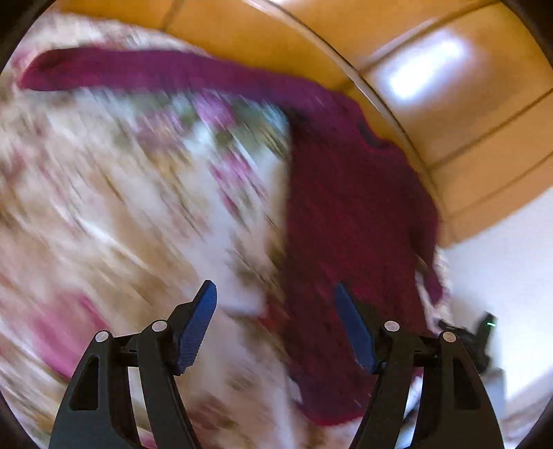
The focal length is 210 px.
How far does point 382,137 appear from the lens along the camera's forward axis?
49.6 centimetres

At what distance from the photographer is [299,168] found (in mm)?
279

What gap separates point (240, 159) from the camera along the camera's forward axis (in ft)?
0.709

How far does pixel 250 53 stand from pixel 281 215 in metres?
0.414

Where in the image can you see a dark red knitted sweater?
[349, 207]

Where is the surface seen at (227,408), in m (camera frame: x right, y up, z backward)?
(-0.034, -0.124, -0.107)

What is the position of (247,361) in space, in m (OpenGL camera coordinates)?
(-0.021, -0.096, -0.134)

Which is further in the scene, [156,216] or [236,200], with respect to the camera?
[236,200]

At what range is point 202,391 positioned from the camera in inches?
4.10

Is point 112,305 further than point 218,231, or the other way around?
point 218,231

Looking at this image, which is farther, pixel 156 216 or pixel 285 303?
pixel 285 303

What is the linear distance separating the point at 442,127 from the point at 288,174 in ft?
1.746

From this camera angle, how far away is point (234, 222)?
180 millimetres

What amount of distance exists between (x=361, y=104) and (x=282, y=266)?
0.467 m

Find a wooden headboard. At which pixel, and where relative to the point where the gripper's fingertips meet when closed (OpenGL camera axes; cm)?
(432, 86), offset (39.3, 39.8, -20.3)

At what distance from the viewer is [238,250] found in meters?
0.171

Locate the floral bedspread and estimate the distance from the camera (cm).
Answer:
(121, 207), 11.8 cm

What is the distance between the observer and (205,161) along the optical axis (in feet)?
0.610

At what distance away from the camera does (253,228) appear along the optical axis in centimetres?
19.1

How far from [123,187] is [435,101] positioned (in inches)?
25.84

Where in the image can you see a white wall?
[501,259]
